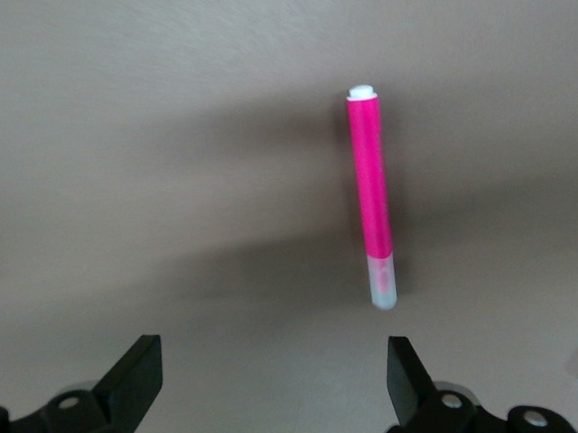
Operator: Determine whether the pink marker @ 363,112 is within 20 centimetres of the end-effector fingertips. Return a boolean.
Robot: true
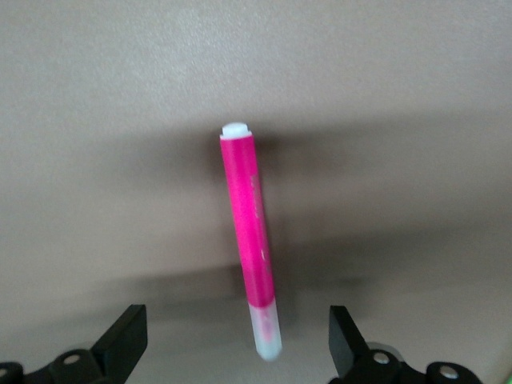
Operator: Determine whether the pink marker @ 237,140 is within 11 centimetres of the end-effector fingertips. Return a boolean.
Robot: true
